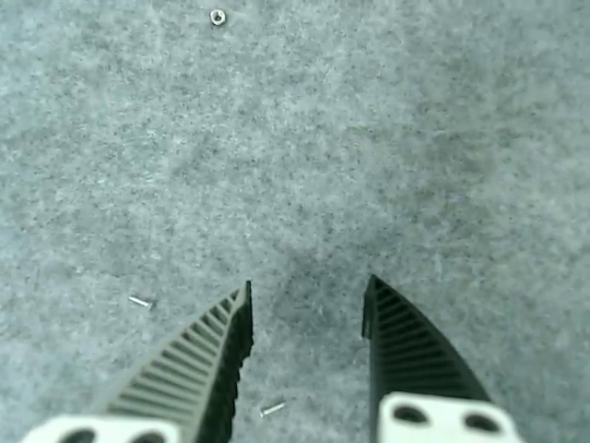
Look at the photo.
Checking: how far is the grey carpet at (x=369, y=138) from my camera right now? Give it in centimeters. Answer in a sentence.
The depth of the grey carpet at (x=369, y=138) is 15.7 cm.
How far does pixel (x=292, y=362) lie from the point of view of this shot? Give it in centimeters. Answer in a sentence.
Seen from the camera, pixel (x=292, y=362) lies at a depth of 15.1 cm.
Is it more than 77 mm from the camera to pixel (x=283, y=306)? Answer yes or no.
yes
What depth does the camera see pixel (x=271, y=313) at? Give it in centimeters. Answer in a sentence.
Pixel (x=271, y=313) sits 15.2 cm from the camera.
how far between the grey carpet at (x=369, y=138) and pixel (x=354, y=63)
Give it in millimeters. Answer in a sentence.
The segment joining the grey carpet at (x=369, y=138) and pixel (x=354, y=63) has a length of 30 mm.
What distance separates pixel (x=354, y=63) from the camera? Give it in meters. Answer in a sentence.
The camera is separated from pixel (x=354, y=63) by 0.159 m.
